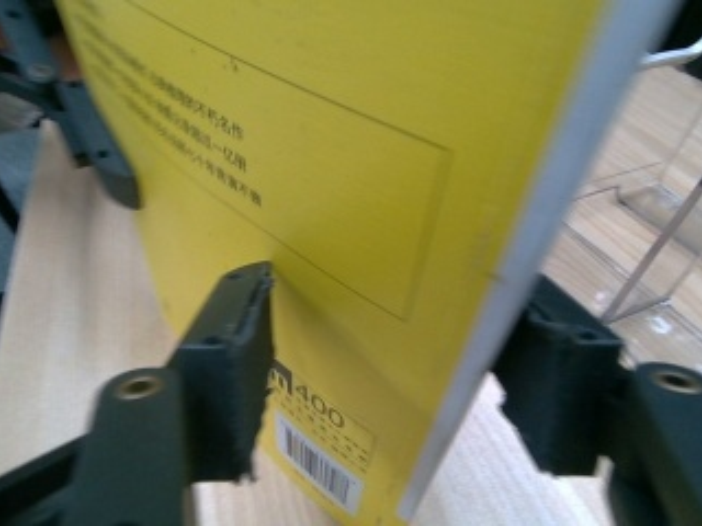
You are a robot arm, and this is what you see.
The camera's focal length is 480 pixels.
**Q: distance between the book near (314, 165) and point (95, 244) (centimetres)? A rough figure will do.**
roughly 23 cm

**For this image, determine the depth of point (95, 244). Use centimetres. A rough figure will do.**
Somewhere near 26 cm.

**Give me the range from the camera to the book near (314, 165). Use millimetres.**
The book near (314, 165) sits about 75 mm away.

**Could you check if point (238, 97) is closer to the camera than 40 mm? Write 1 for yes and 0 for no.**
0

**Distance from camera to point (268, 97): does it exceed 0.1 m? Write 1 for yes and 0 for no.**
0

